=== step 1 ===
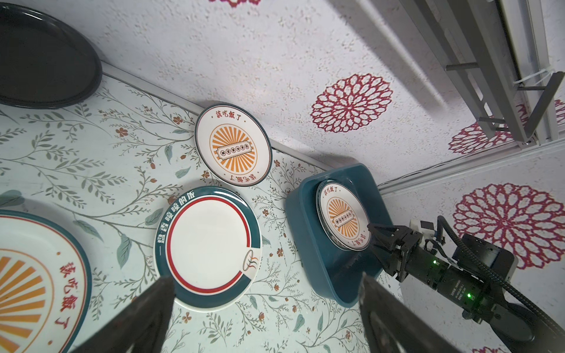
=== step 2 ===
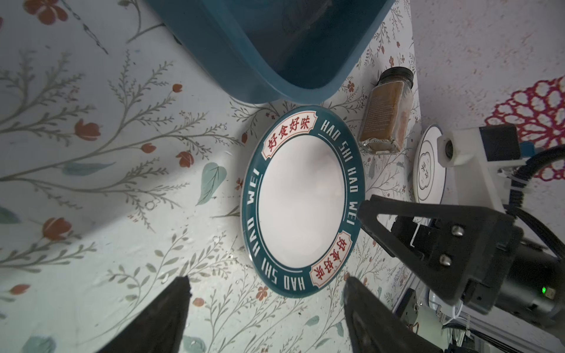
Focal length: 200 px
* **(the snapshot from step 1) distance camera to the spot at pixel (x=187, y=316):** 28.4 centimeters
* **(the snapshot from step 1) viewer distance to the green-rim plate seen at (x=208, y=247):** 33.1 centimeters
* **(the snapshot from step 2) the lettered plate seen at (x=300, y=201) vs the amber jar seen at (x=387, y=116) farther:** the amber jar
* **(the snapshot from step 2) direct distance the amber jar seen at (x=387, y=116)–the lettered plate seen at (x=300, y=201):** 15.7 centimeters
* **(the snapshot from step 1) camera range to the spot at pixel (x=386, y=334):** 7.6 centimeters
